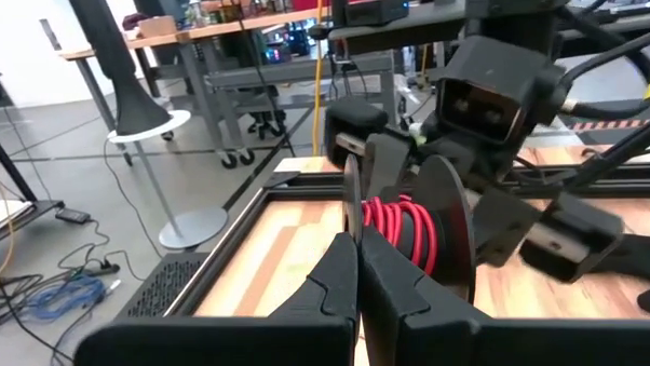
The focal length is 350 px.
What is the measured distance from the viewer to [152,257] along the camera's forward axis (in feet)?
6.093

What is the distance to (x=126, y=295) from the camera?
5.328 feet

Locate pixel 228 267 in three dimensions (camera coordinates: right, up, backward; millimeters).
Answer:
(-143, -125, -517)

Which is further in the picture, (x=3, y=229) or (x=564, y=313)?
(x=3, y=229)

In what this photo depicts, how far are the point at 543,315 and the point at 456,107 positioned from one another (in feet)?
0.941

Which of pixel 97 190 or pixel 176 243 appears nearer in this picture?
pixel 176 243

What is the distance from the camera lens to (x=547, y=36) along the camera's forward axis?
8.71 inches

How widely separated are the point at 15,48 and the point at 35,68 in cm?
28.2

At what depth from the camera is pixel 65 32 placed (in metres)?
4.564

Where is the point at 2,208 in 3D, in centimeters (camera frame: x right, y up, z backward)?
(-210.5, -16.9, -225.9)

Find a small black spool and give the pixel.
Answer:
(410,232)

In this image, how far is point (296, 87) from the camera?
2722 mm

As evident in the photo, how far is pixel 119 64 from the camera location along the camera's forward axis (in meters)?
1.564

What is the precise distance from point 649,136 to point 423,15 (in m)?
0.538

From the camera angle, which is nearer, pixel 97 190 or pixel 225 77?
pixel 225 77

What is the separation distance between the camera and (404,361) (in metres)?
0.061

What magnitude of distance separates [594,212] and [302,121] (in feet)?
10.398

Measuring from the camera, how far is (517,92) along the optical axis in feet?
0.581
